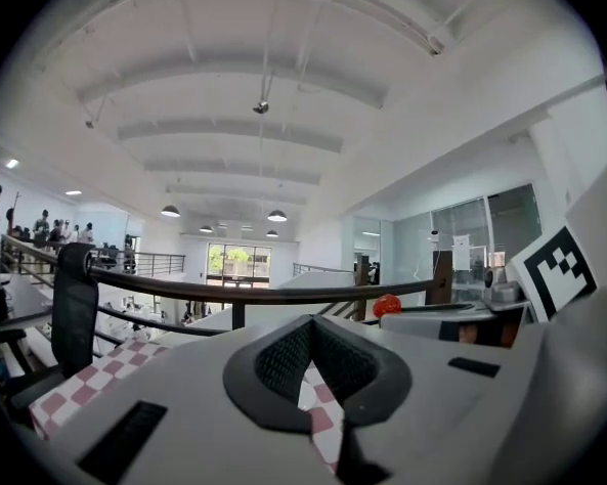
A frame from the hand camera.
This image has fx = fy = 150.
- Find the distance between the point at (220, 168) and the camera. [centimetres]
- The point at (220, 168) sits about 417 cm away.
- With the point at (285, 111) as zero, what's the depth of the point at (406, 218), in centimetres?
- 133 cm, approximately.
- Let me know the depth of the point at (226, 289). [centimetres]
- The point at (226, 289) sits about 66 cm away.
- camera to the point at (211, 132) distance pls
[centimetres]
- I'd estimate 272 cm.
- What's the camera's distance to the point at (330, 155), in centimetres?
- It's about 366 cm away.
